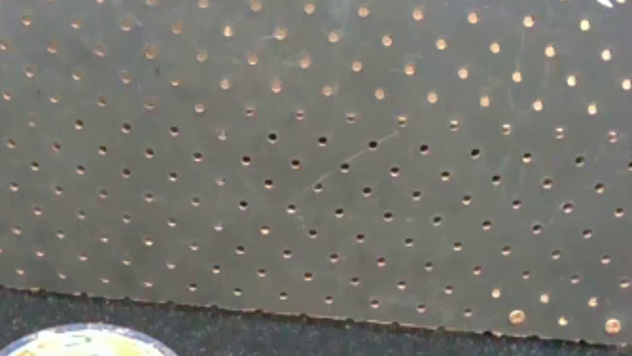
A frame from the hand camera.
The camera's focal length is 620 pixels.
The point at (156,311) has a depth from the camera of 34 cm.
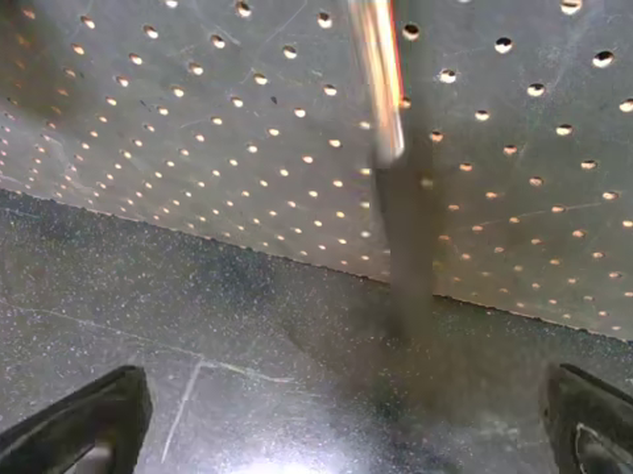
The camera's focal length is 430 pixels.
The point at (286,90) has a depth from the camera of 16 cm.
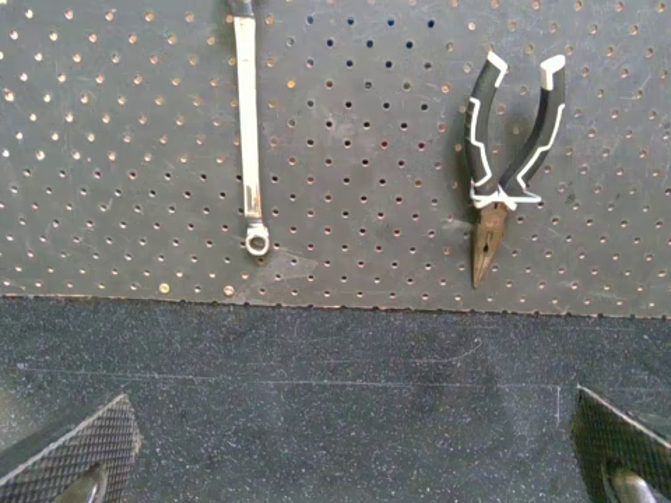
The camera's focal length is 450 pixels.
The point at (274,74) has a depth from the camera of 30 cm.
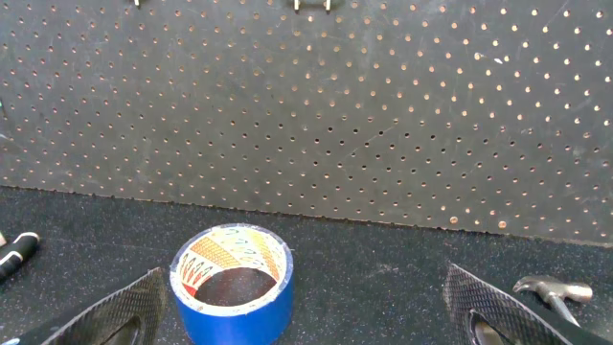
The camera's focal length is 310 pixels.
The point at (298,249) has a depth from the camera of 32 cm.
